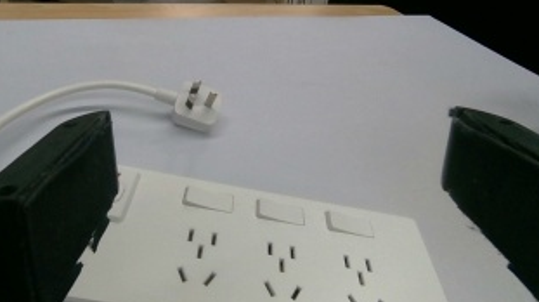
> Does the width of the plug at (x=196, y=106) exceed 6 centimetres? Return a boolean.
False
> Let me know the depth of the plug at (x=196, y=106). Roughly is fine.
Roughly 0.31 metres
